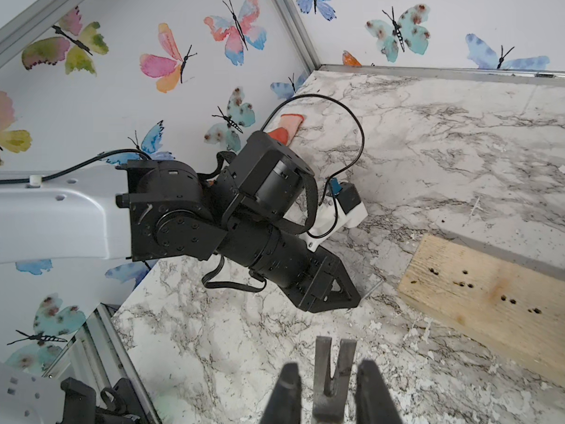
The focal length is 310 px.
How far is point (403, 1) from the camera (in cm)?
59.1
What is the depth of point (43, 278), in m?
0.590
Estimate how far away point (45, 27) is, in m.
0.461
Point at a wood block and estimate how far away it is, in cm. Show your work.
Location: (516, 308)
Opposite edges: (503, 356), (536, 271)
Span in the image = √((536 - 503)² + (356 - 271)²) = 91 px
True span ≈ 8.5 cm
Distance from the camera = focal length · true span / span in the image = 310 · 8.5 / 91 = 29.0 cm
